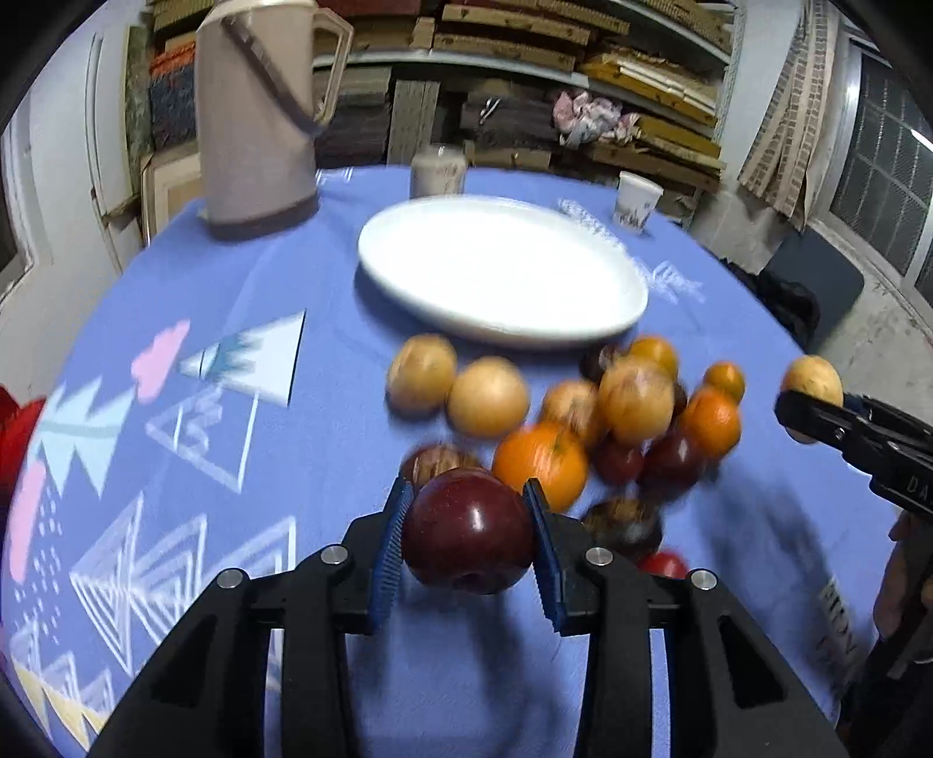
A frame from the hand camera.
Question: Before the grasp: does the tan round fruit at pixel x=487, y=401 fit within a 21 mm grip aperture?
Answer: No.

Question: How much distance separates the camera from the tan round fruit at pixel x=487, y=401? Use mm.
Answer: 185 mm.

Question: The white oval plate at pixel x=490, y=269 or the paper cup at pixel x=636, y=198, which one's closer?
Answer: The white oval plate.

